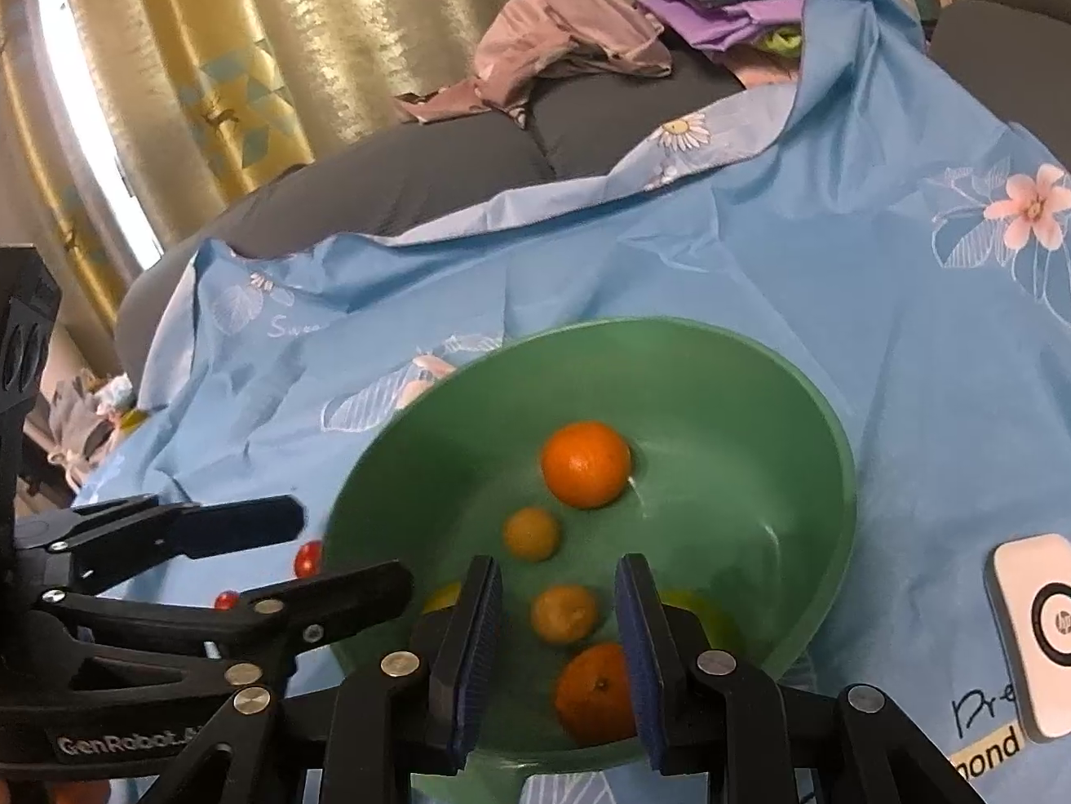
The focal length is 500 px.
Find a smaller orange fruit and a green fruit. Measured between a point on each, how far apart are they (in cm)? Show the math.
Smaller orange fruit: at (531, 533), depth ≈ 24.1 cm
Green fruit: at (721, 632), depth ≈ 16.5 cm
Offset across the image ≈ 7.6 cm
Depth offset = 24.1 - 16.5 = 7.6 cm
Straight-line distance = √(offset across the image² + depth offset²) = √(7.6² + 7.6²) = 10.7 cm
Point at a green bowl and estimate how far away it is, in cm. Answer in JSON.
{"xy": [739, 504], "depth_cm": 22.7}
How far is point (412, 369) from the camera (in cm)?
35.9
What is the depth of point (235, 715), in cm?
5.8
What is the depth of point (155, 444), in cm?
47.8
